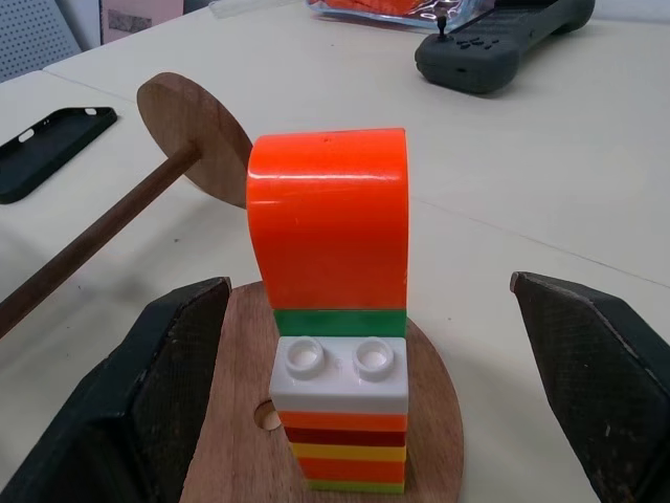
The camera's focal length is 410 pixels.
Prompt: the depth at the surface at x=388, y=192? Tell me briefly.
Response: Somewhere near 3 inches.

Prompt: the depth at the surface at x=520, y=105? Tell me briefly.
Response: Somewhere near 13 inches.

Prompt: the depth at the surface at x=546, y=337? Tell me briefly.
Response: Somewhere near 3 inches.

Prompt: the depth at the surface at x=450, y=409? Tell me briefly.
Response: Somewhere near 6 inches.

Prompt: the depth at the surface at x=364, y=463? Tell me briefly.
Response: Somewhere near 5 inches.

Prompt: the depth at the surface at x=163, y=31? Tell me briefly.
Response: Somewhere near 24 inches.

